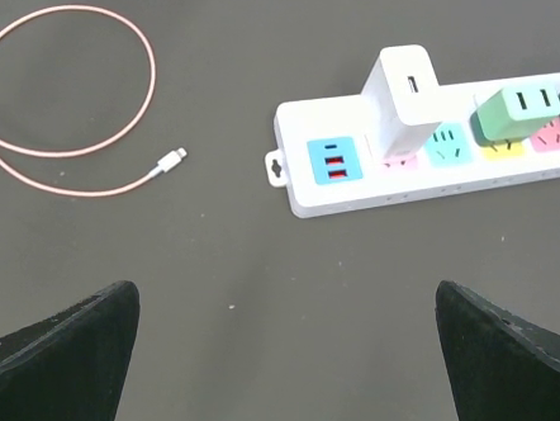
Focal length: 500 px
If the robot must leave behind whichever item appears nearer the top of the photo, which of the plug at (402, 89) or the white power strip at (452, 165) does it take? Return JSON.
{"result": "the white power strip"}
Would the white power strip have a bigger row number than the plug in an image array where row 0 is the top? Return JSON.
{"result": "yes"}
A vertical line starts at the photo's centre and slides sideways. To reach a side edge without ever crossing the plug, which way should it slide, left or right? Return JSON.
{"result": "left"}
